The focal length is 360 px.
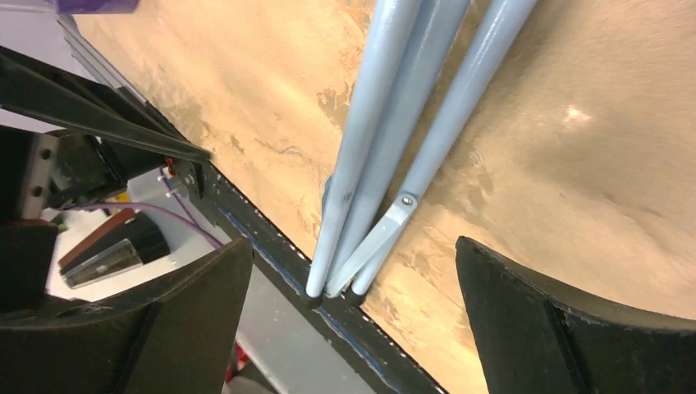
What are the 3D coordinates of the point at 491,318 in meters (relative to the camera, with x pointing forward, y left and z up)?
(0.110, -0.042, -0.036)

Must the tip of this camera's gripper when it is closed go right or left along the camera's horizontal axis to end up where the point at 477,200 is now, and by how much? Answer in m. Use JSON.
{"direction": "right", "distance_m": 0.068}

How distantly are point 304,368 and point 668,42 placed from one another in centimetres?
57.1

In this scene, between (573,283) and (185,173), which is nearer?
(573,283)

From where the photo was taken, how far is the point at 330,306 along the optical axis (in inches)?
15.19

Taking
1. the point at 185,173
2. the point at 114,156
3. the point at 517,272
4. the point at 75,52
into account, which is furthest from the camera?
the point at 75,52

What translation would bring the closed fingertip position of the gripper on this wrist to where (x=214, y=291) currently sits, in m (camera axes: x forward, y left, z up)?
(-0.038, 0.042, -0.002)

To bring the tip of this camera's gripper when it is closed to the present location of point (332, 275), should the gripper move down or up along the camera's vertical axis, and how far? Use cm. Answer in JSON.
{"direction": "down", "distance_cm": 3.0}

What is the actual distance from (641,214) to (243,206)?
1.228ft

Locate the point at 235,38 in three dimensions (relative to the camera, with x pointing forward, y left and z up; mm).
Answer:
(271, 91, 125)

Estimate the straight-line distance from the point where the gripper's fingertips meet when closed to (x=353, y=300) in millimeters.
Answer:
200

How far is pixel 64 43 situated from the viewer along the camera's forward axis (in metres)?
0.59

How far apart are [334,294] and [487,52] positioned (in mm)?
221

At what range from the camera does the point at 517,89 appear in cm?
14.9

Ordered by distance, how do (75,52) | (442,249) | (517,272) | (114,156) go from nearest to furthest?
(517,272) < (442,249) < (114,156) < (75,52)

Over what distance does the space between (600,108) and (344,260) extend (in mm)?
174

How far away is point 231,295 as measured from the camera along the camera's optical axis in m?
0.12

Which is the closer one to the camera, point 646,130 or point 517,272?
point 517,272

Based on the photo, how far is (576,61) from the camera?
13.0cm

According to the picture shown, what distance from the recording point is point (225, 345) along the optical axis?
0.12 meters

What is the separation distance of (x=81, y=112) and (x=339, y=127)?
5.51 inches

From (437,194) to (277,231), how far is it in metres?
0.23

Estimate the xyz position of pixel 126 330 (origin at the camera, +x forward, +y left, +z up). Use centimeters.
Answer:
(6.8, 4.4, -2.5)

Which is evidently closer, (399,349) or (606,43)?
(606,43)

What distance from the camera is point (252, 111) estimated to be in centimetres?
30.5

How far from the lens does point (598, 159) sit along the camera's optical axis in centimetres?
14.1

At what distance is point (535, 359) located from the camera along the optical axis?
8.3 cm
